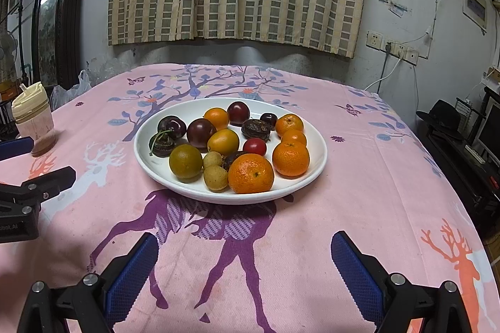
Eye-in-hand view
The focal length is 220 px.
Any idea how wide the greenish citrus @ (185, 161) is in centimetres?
roughly 3.7 cm
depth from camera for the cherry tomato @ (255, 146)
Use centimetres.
roughly 26.8 cm
